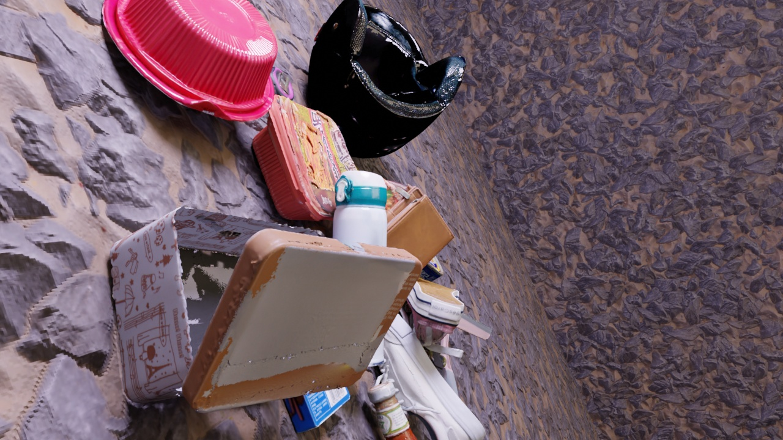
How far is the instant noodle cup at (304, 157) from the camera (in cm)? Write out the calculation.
Edges: (328, 116), (280, 214)
Physical span parallel to the image plane ≈ 14.3 cm
Span in pixels = √((328 − 280)² + (214 − 116)²) = 109 px
Focal length ≈ 560 px
Distance from the camera = focal length × physical span ÷ span in pixels = 560 × 14.3 ÷ 109 = 73.5 cm
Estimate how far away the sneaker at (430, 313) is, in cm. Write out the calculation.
Edges: (434, 282), (434, 352)
Physical span parallel to the image plane ≈ 10.2 cm
Span in pixels = 352 − 282 = 70 px
Distance from the camera = focal length × physical span ÷ span in pixels = 560 × 10.2 ÷ 70 = 81.6 cm
